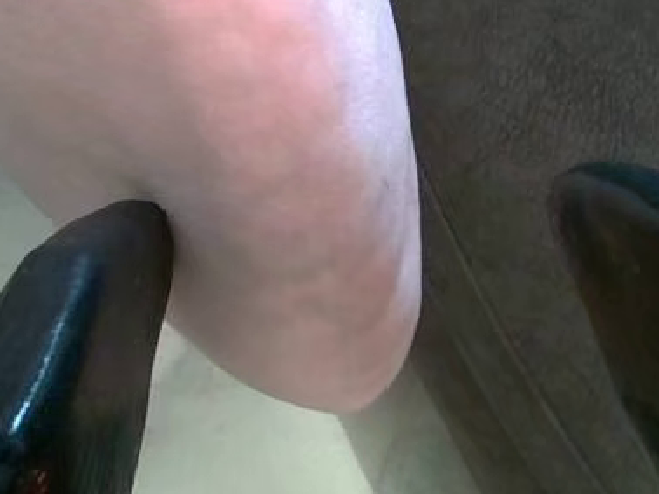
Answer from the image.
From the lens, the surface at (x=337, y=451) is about 712 millimetres away.
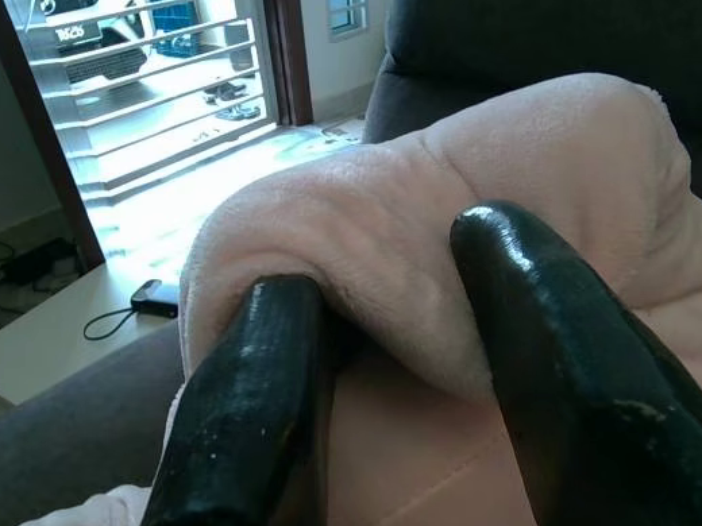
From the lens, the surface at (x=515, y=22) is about 467 millimetres away.
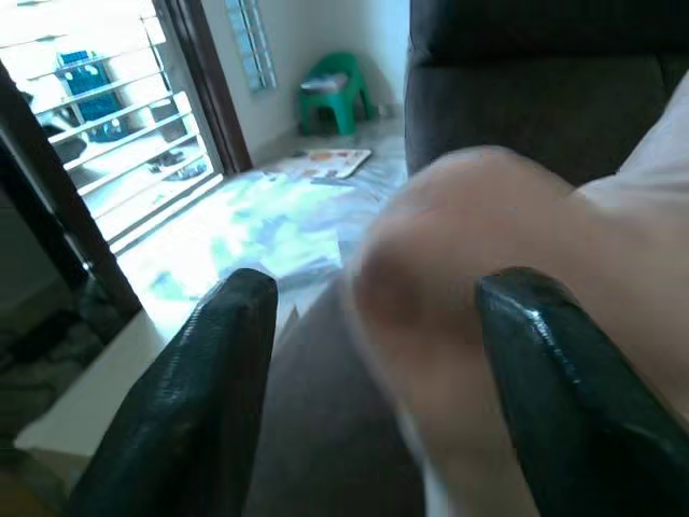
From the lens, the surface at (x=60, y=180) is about 877 millimetres away.
